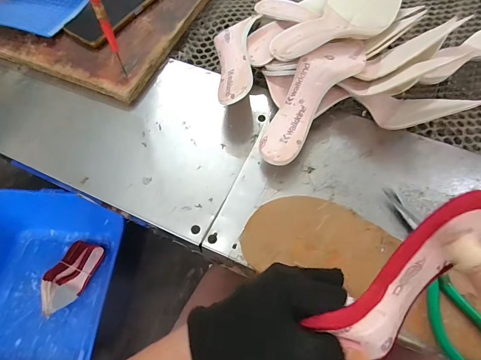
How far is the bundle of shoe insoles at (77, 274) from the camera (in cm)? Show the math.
Edge pixels: (103, 247), (41, 311)
Physical size ≈ 28.4 cm
Size in the image = sqrt((103 - 41)^2 + (311 - 247)^2) = 89 px
Focal length ≈ 320 px
Depth = focal length * physical size / size in the image = 320 * 28.4 / 89 = 102.1 cm
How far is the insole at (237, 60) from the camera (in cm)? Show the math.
Edge pixels: (238, 22), (228, 105)
Physical size ≈ 10.8 cm
Size in the image = sqrt((238 - 228)^2 + (105 - 22)^2) = 84 px
Depth = focal length * physical size / size in the image = 320 * 10.8 / 84 = 41.1 cm
